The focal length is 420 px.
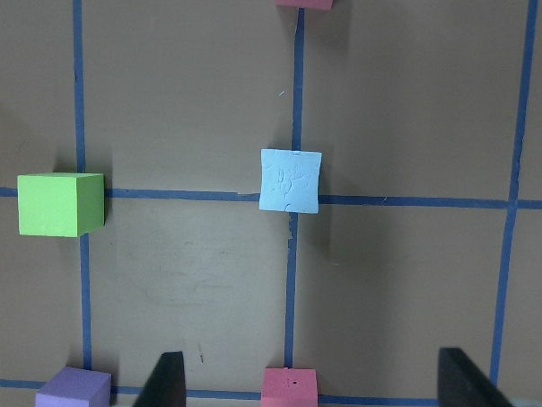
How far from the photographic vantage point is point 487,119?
44.6cm

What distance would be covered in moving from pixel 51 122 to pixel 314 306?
362 millimetres

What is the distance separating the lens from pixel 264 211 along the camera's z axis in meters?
0.469

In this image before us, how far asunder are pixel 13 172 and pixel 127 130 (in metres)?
0.141

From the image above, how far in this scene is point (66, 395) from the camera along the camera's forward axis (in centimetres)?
45.1

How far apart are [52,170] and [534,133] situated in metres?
0.533

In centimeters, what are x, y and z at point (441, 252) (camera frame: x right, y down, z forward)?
(19.1, 5.4, 46.5)

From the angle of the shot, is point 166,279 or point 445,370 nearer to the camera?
point 445,370

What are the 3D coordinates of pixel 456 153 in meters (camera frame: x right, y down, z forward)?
(0.202, -0.055, 0.452)

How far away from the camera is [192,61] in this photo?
1.489 ft

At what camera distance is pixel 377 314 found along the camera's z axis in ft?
1.562

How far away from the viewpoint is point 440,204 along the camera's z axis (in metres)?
0.459

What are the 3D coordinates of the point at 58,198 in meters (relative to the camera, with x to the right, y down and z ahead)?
(-0.209, -0.005, 0.413)

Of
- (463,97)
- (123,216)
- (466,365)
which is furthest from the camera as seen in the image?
(123,216)

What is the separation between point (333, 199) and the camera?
46.4 centimetres

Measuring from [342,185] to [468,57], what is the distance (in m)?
0.188

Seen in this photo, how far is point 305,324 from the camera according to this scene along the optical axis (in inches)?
18.95

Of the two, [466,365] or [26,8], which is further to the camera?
[26,8]

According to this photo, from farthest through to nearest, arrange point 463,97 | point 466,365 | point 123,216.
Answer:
point 123,216
point 463,97
point 466,365

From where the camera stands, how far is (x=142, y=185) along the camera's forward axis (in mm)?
472

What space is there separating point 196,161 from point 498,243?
0.349 meters

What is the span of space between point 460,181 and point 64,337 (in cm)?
49.3

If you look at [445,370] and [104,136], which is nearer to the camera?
[445,370]
